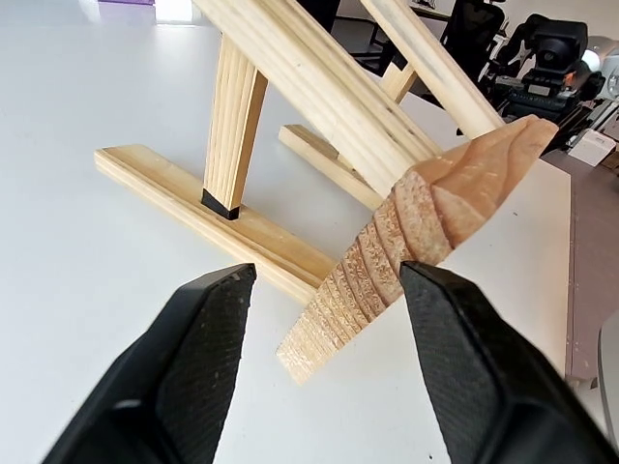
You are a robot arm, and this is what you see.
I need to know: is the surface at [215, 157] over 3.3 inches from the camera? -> Yes
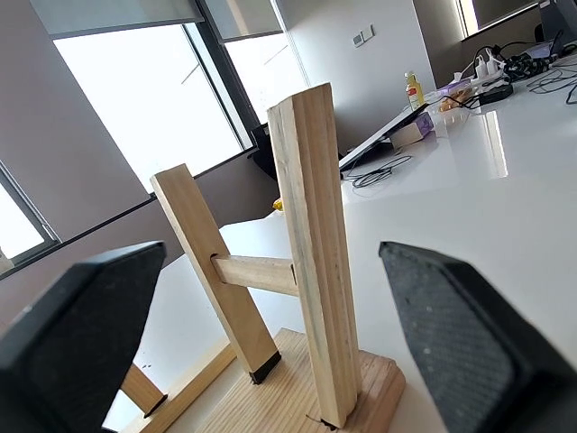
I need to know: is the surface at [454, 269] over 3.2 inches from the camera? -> No
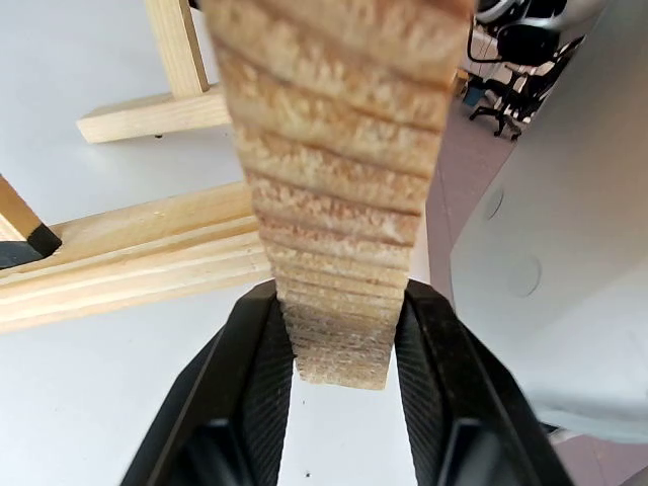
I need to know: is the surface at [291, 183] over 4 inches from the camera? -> No
